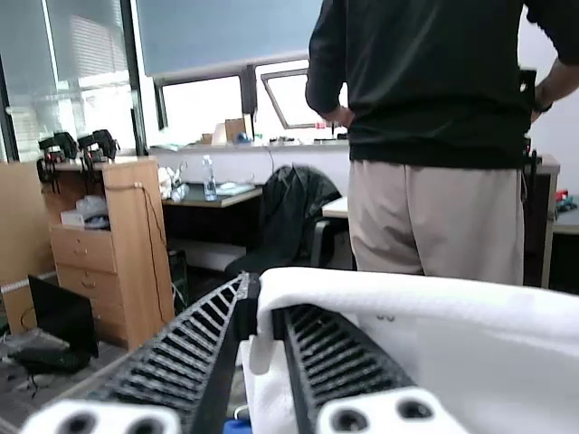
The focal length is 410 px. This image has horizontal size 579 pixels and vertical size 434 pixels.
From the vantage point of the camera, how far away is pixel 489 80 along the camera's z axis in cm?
66.9

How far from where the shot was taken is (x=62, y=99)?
263.1 cm

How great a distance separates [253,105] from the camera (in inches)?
97.40

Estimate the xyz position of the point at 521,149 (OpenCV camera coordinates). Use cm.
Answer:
(41.5, -10.8, 70.3)

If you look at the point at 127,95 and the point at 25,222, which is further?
the point at 127,95

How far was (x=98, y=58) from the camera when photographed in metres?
2.78

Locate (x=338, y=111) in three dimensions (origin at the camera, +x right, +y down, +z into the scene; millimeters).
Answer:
(134, -224, 909)

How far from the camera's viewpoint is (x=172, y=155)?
275.0 centimetres

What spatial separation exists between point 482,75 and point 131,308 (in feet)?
5.57

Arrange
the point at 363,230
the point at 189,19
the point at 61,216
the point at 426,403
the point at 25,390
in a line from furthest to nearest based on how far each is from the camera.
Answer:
1. the point at 189,19
2. the point at 61,216
3. the point at 25,390
4. the point at 363,230
5. the point at 426,403

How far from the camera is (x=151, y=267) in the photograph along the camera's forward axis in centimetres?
196.1

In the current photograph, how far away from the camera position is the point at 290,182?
2013 millimetres

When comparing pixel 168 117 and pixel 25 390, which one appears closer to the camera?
pixel 25 390

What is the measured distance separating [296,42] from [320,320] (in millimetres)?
2247

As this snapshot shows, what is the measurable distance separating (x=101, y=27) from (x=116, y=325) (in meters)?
2.04

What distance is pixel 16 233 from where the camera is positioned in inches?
82.34

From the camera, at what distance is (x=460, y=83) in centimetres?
67.0

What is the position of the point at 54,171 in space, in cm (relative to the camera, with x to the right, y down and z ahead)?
(-110.2, -20.6, 203.4)

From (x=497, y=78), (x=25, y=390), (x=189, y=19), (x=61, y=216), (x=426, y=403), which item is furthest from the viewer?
(x=189, y=19)

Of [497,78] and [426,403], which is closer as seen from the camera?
[426,403]

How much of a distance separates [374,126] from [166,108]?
2.47 m

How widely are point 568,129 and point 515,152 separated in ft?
3.78

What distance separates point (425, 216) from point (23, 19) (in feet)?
9.08
